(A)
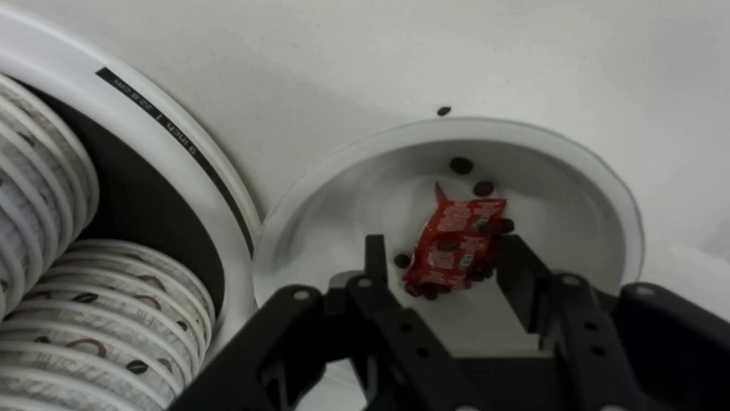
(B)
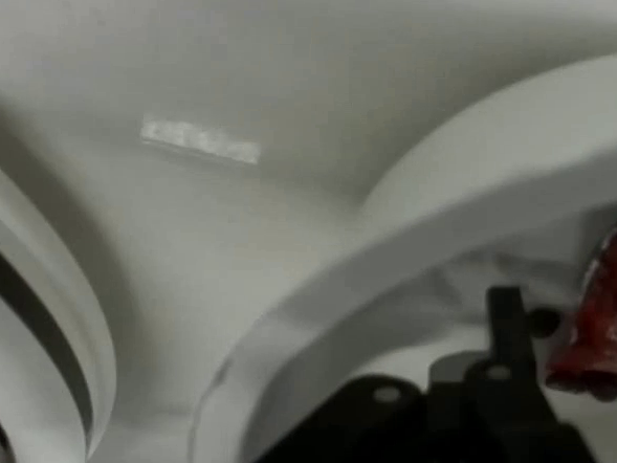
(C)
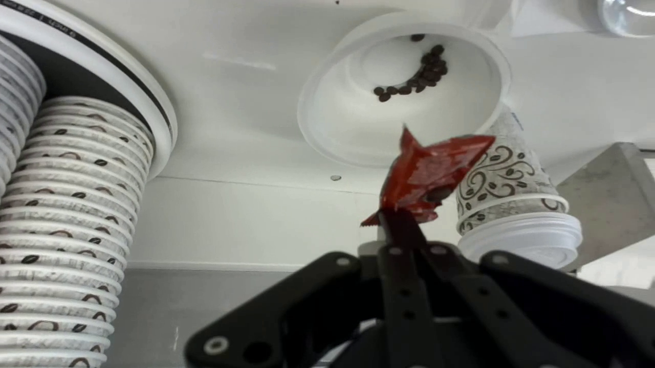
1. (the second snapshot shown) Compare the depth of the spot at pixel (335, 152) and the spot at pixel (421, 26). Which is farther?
The spot at pixel (335, 152).
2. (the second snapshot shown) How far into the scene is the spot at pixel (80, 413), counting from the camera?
16.8 cm.
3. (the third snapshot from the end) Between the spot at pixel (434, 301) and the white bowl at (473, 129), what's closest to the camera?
The white bowl at (473, 129).
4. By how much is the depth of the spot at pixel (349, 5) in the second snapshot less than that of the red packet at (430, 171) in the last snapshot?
2.7 cm.
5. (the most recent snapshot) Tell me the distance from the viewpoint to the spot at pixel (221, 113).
35.3 cm.
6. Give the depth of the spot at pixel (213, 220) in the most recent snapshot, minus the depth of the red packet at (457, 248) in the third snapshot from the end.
22.9 cm.
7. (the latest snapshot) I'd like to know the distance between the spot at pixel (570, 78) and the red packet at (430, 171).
26.5 cm.
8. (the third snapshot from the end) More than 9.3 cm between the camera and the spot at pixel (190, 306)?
Yes.
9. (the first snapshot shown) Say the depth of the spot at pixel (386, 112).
18.2 cm.
